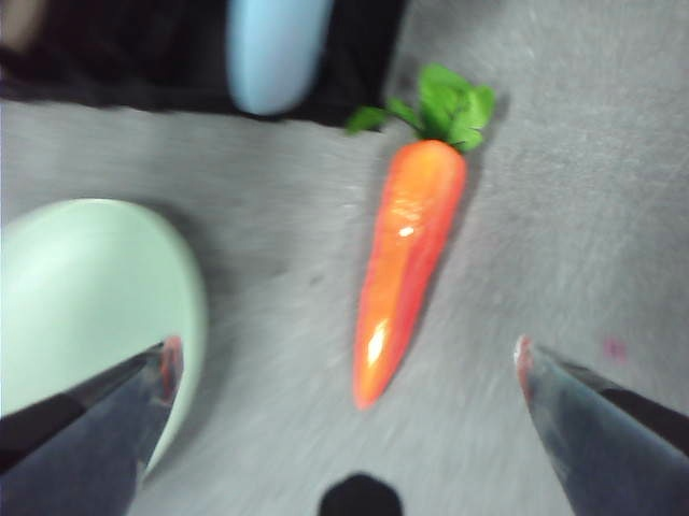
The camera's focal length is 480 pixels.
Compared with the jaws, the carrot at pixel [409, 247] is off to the right.
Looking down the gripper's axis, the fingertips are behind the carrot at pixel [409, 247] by 11.2 centimeters.
